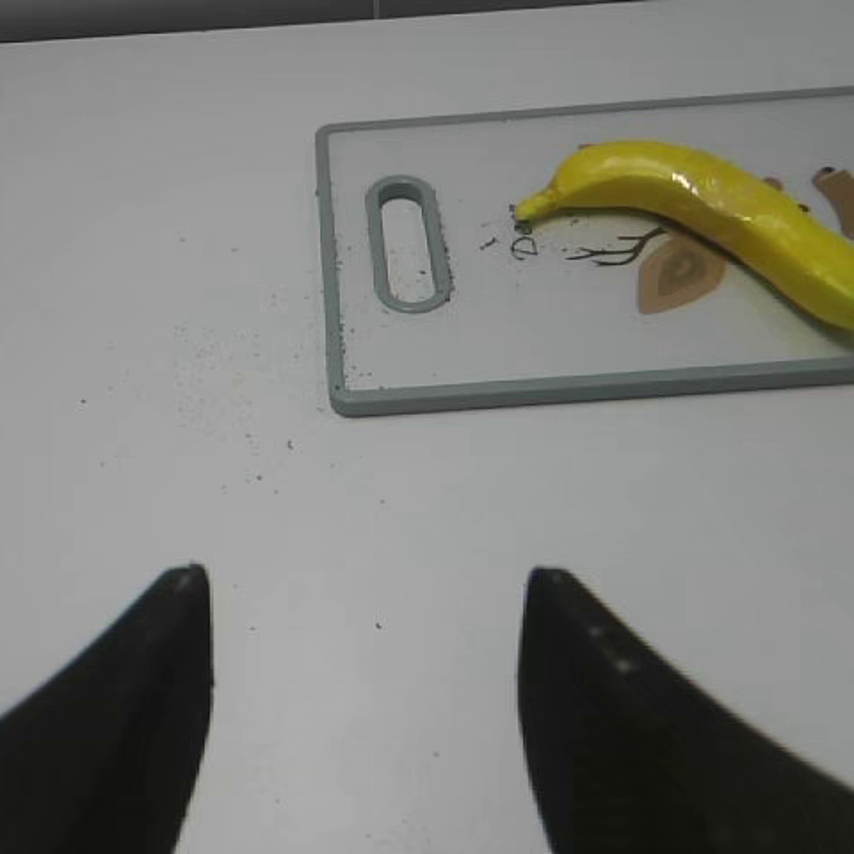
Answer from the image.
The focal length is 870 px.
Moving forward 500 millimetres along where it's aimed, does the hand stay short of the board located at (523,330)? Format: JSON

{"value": false}

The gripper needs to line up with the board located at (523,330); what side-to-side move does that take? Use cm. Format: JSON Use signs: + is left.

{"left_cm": -8.3}

